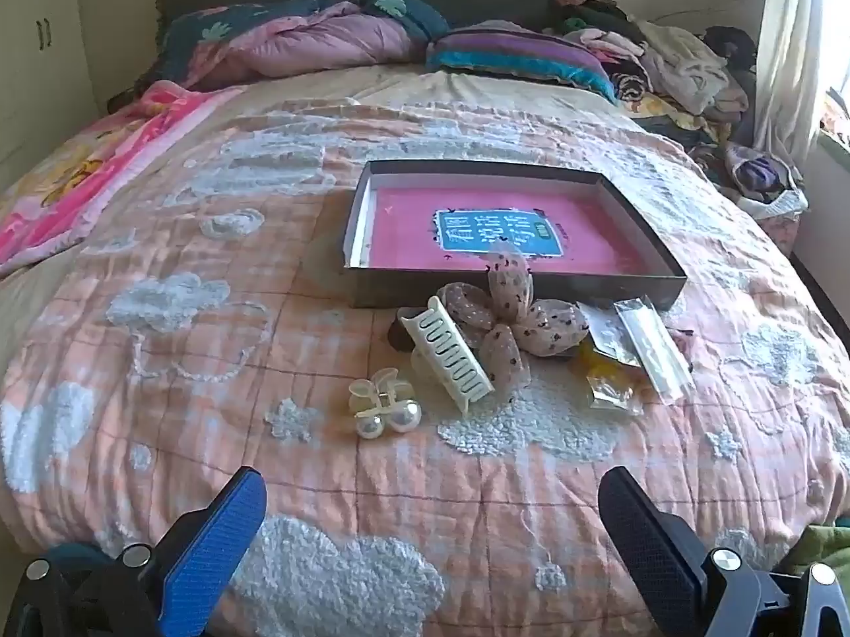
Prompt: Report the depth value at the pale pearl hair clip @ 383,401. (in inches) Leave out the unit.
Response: 10.0

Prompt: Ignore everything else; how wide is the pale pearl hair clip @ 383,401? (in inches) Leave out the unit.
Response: 1.6

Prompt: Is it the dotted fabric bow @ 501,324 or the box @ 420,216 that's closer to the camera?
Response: dotted fabric bow

